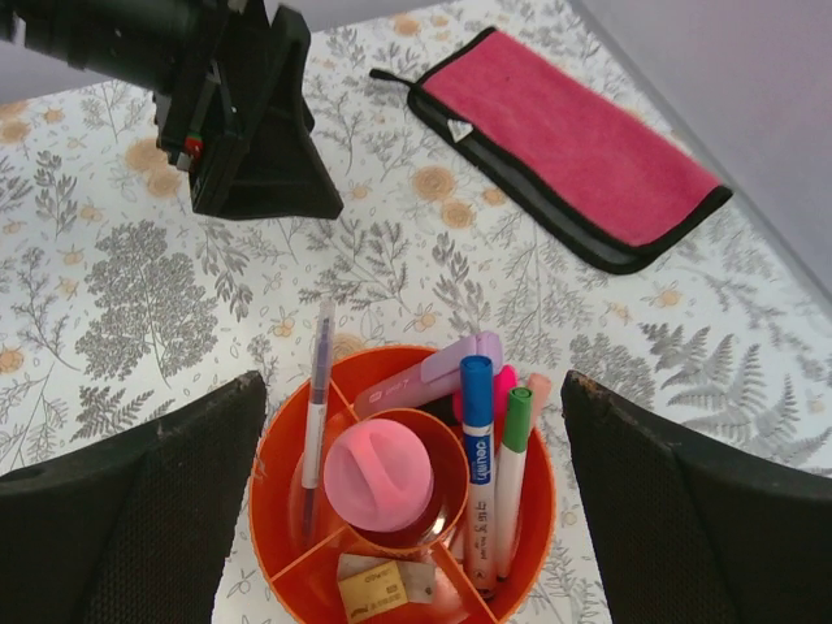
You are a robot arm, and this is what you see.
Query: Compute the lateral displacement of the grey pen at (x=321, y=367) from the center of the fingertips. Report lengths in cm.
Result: left by 5 cm
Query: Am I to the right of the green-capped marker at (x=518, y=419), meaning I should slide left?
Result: no
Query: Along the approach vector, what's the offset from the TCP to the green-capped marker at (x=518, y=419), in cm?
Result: 3 cm
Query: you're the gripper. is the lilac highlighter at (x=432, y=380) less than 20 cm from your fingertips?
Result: yes
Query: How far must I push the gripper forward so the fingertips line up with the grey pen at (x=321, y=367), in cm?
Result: 7 cm
